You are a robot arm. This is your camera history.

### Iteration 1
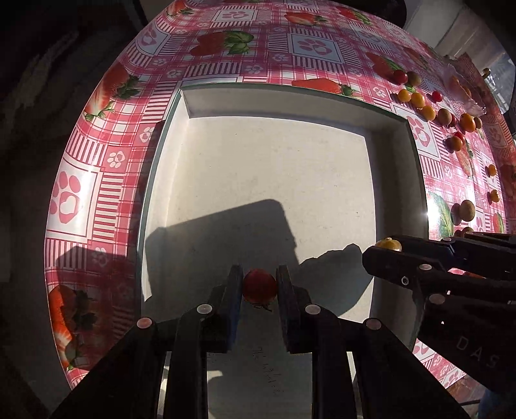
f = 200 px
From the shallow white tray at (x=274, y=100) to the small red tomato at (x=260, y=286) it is 5.9 inches.
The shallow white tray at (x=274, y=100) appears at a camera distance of 5.9 inches.
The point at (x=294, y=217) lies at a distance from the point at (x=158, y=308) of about 5.0 inches.

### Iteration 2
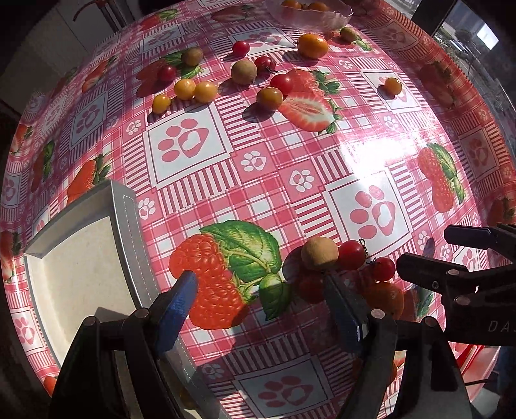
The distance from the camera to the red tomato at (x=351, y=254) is 5.1 inches.
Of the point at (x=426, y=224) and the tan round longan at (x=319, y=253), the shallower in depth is the tan round longan at (x=319, y=253).
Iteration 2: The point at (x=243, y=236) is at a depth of 5.8 inches.

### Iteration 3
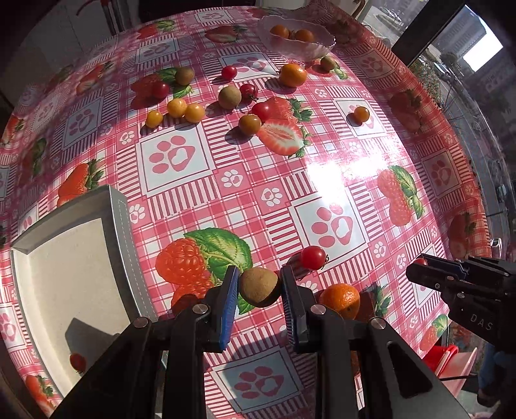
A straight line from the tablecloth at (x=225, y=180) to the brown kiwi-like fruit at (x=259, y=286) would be 4.5 inches long.

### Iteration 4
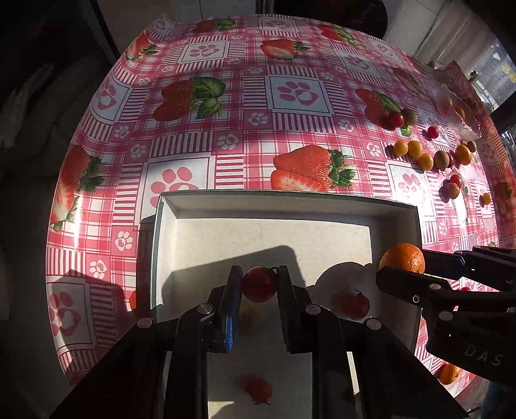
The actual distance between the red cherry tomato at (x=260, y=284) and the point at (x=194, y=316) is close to 2.0 inches.
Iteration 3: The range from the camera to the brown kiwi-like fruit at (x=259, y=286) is 4.1 inches.
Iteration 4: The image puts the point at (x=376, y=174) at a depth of 7.1 inches.
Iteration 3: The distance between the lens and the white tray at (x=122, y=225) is 5.5 inches.
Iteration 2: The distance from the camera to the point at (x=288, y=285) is 5.6 inches.
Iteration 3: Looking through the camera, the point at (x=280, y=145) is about 7.9 inches away.
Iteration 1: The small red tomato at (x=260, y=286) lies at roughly 4.4 inches from the camera.
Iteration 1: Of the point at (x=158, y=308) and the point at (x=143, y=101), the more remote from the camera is the point at (x=143, y=101).
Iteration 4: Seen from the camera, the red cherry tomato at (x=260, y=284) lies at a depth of 4.5 inches.
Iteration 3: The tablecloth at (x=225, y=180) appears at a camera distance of 7.2 inches.
